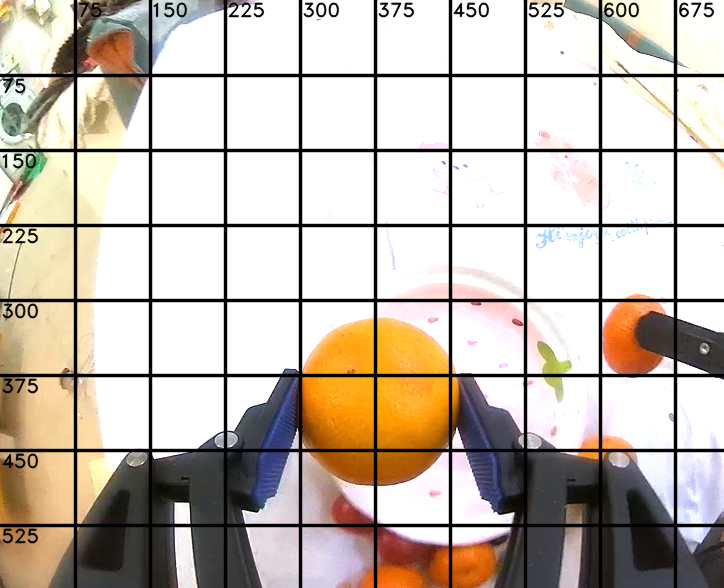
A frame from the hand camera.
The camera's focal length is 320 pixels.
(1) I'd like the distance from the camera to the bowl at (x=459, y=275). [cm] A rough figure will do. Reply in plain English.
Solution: In camera coordinates, the bowl at (x=459, y=275) has a depth of 24 centimetres.
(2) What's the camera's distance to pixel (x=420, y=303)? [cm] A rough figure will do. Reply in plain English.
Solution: Along the camera's viewing axis, pixel (x=420, y=303) is 24 centimetres out.
